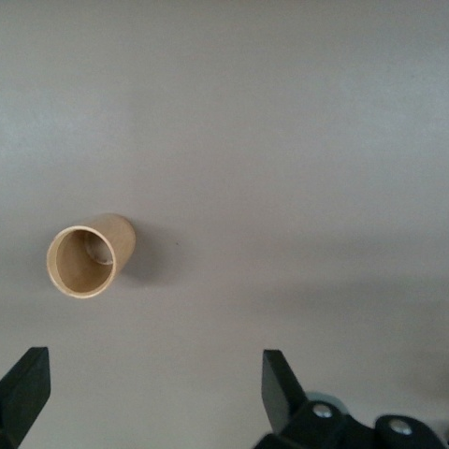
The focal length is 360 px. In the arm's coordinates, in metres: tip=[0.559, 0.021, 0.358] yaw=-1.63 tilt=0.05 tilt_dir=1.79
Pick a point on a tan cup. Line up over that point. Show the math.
Tan cup: pixel (90, 257)
Going straight down, the gripper lands at: (186, 235)
Error right in the picture ~ -0.134 m
Error up in the picture ~ -0.029 m
Picture right, in the arm's axes = (cos(yaw), sin(yaw)) = (cos(-1.63), sin(-1.63)) = (-0.059, -0.998)
Picture up, in the arm's axes = (-sin(yaw), cos(yaw)) = (0.998, -0.059)
Move = error right * picture right + error up * picture up = -0.134 * (-0.059, -0.998) + (-0.029) * (0.998, -0.059) = (-0.021, 0.135) m
Target = tip + move = (0.559, 0.021) + (-0.021, 0.135) = (0.538, 0.156) m
Distance to move = sqrt((-0.021)**2 + 0.135**2) = 0.137 m
Already lined up (within 0.02 m)? 0.137 >= 0.02, so no
